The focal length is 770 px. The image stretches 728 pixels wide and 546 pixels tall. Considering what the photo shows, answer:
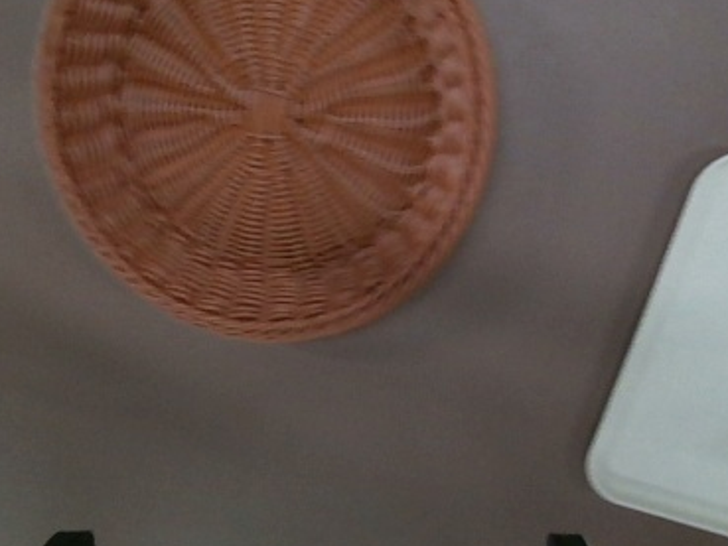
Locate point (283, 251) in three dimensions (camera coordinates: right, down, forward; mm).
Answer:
(-56, -15, 538)

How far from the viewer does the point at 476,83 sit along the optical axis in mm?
448

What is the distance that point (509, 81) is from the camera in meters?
0.500

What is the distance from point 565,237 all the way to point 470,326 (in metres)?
0.091

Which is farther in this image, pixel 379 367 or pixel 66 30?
pixel 379 367

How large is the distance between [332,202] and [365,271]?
0.175 feet

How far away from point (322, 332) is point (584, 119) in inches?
8.70

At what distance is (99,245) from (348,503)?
27.0 cm

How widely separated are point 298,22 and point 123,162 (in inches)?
6.16

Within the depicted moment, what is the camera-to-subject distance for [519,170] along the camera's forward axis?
20.18 inches

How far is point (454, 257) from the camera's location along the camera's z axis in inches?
21.00

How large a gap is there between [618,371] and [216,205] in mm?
306

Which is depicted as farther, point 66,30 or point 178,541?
point 178,541

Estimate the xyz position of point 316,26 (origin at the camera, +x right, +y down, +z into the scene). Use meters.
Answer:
(-0.030, -0.157, 0.493)

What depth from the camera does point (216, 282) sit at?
533 mm

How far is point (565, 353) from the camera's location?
53.9cm

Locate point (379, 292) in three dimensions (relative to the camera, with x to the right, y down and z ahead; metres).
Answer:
(0.010, 0.013, 0.490)

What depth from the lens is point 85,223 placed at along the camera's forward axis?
0.515 meters

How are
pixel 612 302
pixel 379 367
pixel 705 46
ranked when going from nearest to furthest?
pixel 705 46, pixel 612 302, pixel 379 367

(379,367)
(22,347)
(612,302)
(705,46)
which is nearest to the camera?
(705,46)

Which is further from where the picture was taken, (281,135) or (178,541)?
(178,541)

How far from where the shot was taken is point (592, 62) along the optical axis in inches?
19.29

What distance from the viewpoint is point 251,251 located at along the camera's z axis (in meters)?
0.541
